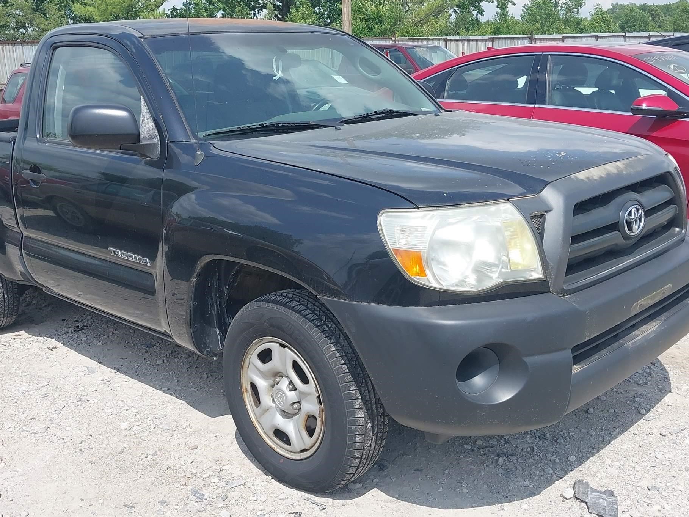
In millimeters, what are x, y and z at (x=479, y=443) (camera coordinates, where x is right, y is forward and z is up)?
(611, 3655, -836)

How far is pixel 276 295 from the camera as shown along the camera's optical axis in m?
3.12

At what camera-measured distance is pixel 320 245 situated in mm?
2844

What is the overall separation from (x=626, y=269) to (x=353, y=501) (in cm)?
142

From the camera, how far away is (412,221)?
2.71 m

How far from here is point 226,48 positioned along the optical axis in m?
3.89

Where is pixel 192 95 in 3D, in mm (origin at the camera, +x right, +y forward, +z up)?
(-695, 3646, 747)

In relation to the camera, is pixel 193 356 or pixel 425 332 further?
pixel 193 356

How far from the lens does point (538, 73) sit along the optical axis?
22.6 ft

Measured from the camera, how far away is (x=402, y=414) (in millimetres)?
2816

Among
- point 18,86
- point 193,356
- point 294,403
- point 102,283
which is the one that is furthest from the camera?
point 18,86

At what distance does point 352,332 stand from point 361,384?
0.73ft

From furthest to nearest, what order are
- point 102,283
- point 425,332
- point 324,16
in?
point 324,16, point 102,283, point 425,332

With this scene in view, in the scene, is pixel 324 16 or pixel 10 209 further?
pixel 324 16

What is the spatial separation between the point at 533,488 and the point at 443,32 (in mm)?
34660

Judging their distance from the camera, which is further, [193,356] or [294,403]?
[193,356]

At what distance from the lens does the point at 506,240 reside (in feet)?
9.05

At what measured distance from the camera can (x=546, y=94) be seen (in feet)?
22.3

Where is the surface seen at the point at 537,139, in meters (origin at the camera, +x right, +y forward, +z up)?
(0.85, 3.54, 0.52)

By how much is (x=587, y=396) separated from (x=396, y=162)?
1113mm

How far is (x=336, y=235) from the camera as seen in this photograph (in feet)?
9.25

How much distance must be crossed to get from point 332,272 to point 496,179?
686 millimetres

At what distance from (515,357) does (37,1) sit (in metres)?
46.3
